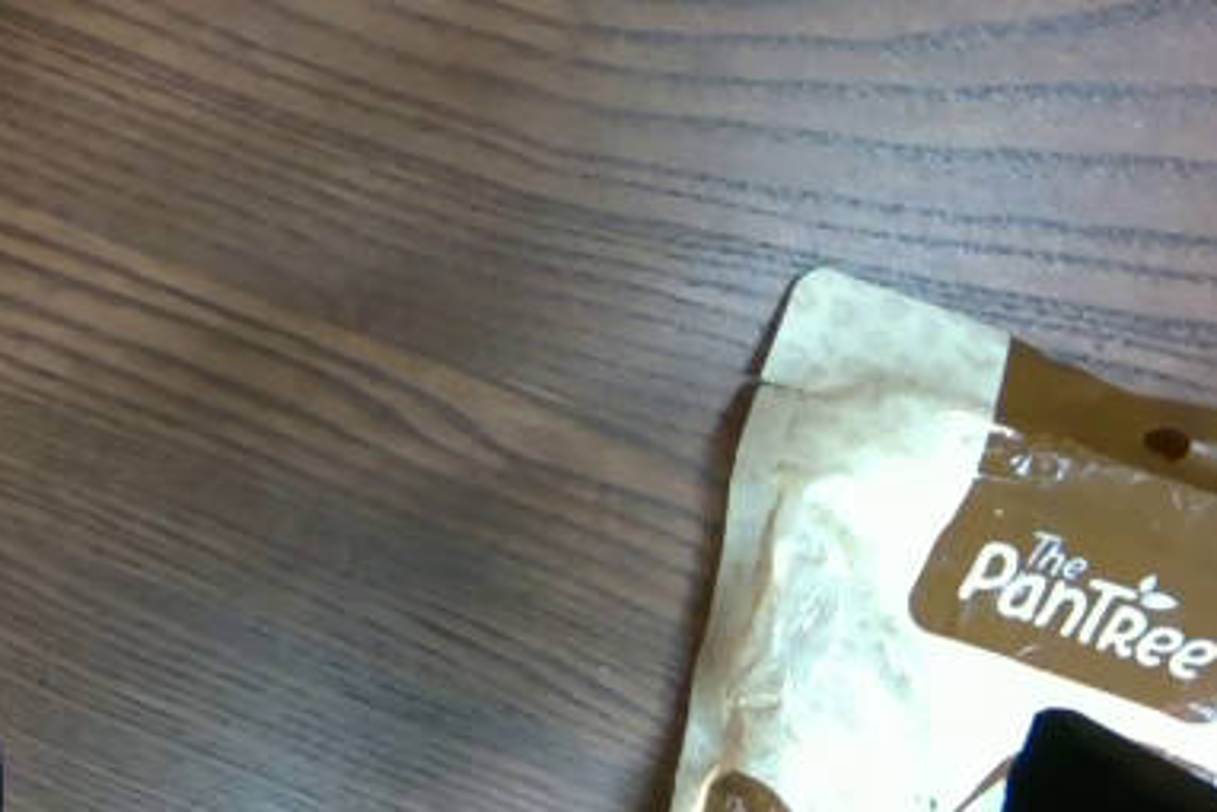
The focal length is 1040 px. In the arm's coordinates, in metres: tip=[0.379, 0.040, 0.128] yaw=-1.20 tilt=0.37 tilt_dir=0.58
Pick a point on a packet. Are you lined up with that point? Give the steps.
Packet: at (1027, 539)
Where the gripper would land: (520, 494)
Gap right in the picture ~ 0.100 m
Gap up in the picture ~ -0.003 m
Picture right, in the arm's axes = (cos(yaw), sin(yaw)) = (cos(-1.20), sin(-1.20)) = (0.362, -0.932)
Picture up, in the arm's axes = (-sin(yaw), cos(yaw)) = (0.932, 0.362)
Move = gap right * picture right + gap up * picture up = 0.100 * (0.362, -0.932) + (-0.003) * (0.932, 0.362) = (0.033, -0.094) m
Target = tip + move = (0.379, 0.040) + (0.033, -0.094) = (0.412, -0.054) m
Length of the move = sqrt(0.033**2 + (-0.094)**2) = 0.100 m
Lined up (within 0.02 m)? 0.100 >= 0.02, so no
